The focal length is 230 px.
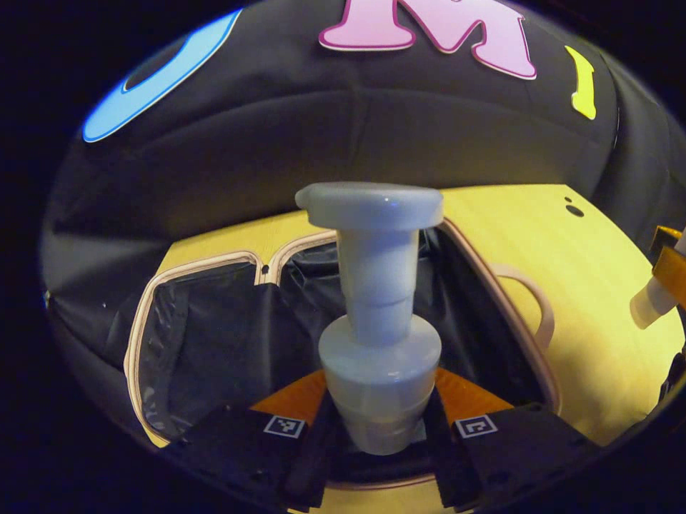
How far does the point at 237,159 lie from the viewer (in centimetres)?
29.6

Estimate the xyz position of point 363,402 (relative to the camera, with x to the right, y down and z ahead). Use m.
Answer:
(0.005, 0.066, 0.075)

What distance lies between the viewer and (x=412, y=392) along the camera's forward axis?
0.235ft

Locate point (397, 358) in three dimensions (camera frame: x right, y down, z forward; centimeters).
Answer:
(1.8, 4.1, 7.3)

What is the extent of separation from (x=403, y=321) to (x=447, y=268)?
217mm

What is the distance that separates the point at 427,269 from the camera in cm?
29.2

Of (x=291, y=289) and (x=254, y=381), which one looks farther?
(x=291, y=289)

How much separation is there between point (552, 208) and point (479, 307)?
421mm

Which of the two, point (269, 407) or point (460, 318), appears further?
point (460, 318)

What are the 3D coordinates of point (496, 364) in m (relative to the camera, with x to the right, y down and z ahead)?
(0.141, 0.118, 0.158)

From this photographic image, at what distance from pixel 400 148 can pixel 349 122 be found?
0.100 m

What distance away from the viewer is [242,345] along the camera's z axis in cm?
22.0

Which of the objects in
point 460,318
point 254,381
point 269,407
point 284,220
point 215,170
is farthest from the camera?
point 284,220

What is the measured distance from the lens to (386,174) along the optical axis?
1.228ft

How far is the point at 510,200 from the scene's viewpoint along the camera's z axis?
0.391 meters

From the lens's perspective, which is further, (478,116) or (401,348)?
(478,116)

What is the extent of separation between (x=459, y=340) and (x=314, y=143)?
351 millimetres

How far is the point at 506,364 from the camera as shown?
5.73 inches

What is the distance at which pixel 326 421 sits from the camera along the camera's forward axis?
0.075m

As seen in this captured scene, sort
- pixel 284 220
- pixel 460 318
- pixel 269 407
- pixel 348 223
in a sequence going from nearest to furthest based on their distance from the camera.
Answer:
pixel 348 223 < pixel 269 407 < pixel 460 318 < pixel 284 220

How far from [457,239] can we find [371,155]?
0.207 metres

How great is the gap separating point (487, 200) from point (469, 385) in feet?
1.468

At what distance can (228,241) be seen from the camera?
453 mm
